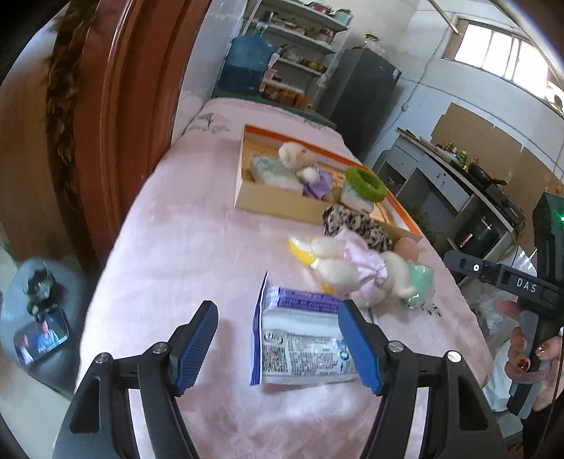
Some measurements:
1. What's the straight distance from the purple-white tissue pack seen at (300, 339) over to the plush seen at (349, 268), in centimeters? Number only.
5.9
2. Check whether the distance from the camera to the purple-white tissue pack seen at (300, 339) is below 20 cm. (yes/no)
yes
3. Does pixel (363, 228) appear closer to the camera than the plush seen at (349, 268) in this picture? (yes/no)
no
